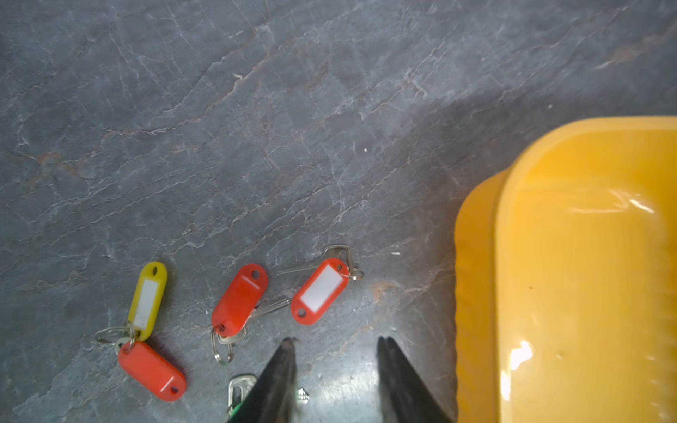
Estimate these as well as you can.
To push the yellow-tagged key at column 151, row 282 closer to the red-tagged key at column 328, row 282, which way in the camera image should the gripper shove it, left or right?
right
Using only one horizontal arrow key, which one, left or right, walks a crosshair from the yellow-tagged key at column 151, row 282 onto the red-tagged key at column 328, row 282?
right
